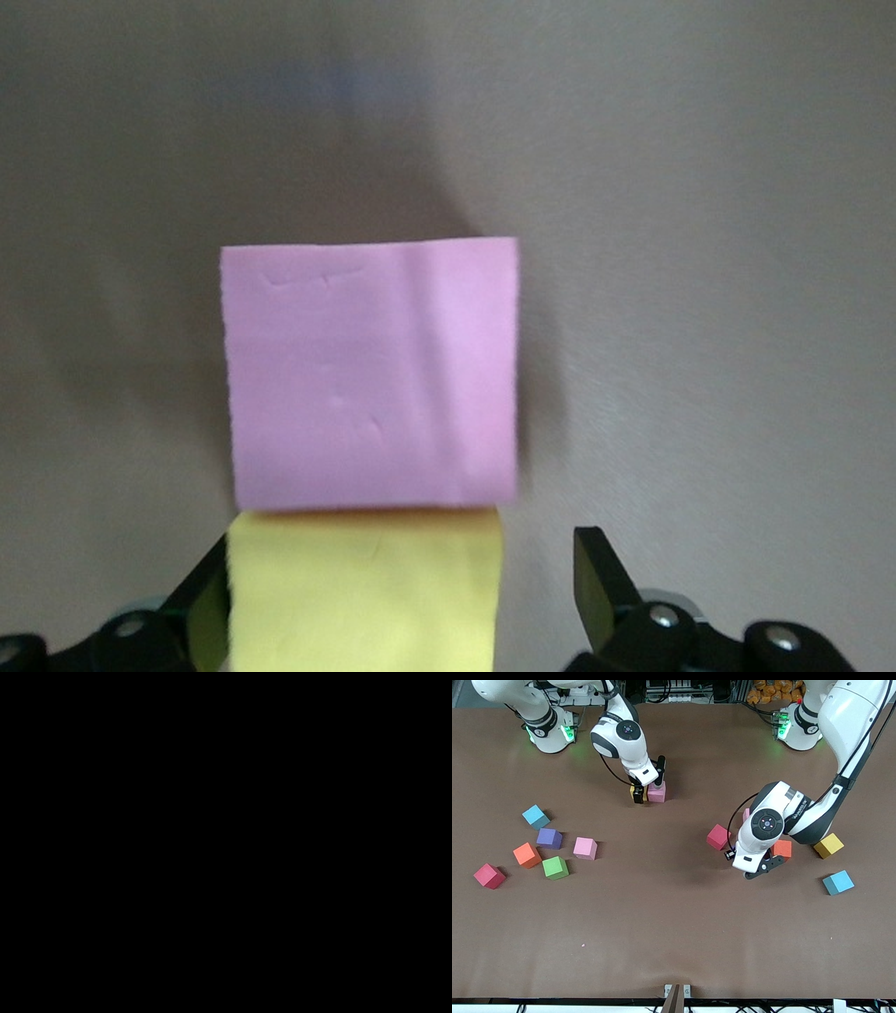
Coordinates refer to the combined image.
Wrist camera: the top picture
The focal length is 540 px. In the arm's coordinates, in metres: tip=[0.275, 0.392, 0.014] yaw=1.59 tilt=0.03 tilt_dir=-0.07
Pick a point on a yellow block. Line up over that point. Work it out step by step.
Yellow block: at (364, 588)
Spot straight below the gripper: (415, 535)
Error right in the picture ≈ -0.009 m
Error up in the picture ≈ 0.009 m, ignoring height (the point only appears below the landing spot because of the viewpoint)
Picture right, in the arm's axes = (cos(yaw), sin(yaw)) = (cos(1.59), sin(1.59)) = (-0.019, 1.000)
Picture up, in the arm's axes = (-sin(yaw), cos(yaw)) = (-1.000, -0.019)
Move = error right × picture right + error up × picture up = -0.009 × (-0.019, 1.000) + 0.009 × (-1.000, -0.019) = (-0.009, -0.009) m
Target = tip + move = (0.275, 0.392) + (-0.009, -0.009) = (0.266, 0.383) m
Distance to move = √((-0.009)² + (-0.009)²) = 0.013 m
Lined up to begin with (within 0.02 m)? 0.013 < 0.02, so yes
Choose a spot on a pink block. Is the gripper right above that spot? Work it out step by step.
Pink block: at (372, 370)
Spot straight below the gripper: (415, 535)
Error right in the picture ≈ -0.005 m
Error up in the picture ≈ 0.060 m
Picture right, in the arm's axes = (cos(yaw), sin(yaw)) = (cos(1.59), sin(1.59)) = (-0.019, 1.000)
Picture up, in the arm's axes = (-sin(yaw), cos(yaw)) = (-1.000, -0.019)
Move = error right × picture right + error up × picture up = -0.005 × (-0.019, 1.000) + 0.060 × (-1.000, -0.019) = (-0.060, -0.006) m
Target = tip + move = (0.275, 0.392) + (-0.060, -0.006) = (0.215, 0.386) m
Distance to move = √((-0.060)² + (-0.006)²) = 0.060 m
Lined up (within 0.02 m)? 0.060 ≥ 0.02, so no
